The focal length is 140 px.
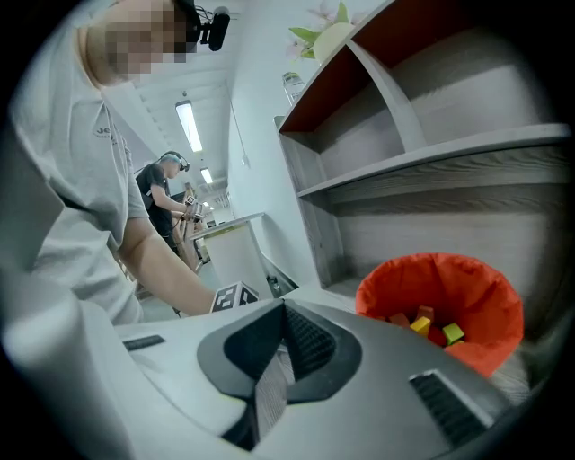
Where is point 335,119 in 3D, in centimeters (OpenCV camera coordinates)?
(13.5, -31.1, 31.2)

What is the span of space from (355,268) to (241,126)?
1.51 metres

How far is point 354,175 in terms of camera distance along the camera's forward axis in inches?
8.24

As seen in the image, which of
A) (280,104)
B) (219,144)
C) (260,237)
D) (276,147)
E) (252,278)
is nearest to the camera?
(280,104)

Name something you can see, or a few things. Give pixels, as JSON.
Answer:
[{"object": "container", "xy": [439, 288]}]

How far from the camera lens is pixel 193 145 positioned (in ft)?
5.83

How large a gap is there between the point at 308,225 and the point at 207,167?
4.07 metres

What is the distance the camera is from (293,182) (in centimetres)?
39.4

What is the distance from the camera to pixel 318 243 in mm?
432

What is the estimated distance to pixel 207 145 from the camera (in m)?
2.37

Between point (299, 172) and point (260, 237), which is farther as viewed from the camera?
point (260, 237)

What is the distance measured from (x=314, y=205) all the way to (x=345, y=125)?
248 mm

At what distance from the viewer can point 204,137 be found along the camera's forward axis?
83.81 inches

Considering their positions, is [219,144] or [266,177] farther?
[219,144]

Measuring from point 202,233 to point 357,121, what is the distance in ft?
2.53

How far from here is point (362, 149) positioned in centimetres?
28.7

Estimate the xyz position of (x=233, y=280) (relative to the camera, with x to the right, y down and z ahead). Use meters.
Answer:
(-0.314, 0.298, 0.722)

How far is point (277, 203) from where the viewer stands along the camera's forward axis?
0.93 meters
